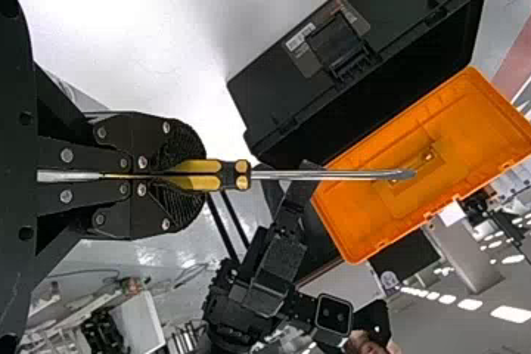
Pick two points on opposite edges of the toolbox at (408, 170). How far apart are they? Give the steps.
Actual span ≈ 35.6 cm
Edges: (325, 224), (510, 104)
Apparent span = √((510 - 325)² + (224 - 104)²) = 221 px
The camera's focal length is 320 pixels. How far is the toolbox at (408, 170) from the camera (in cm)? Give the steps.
Distance from the camera = focal length × actual span / apparent span = 320 × 35.6 / 221 = 51.5 cm
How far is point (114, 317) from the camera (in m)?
3.44
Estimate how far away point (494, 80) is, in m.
3.40
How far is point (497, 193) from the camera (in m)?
9.53
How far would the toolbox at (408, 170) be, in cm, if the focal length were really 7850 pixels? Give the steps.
Distance from the camera = focal length × actual span / apparent span = 7850 × 35.6 / 221 = 1264.5 cm
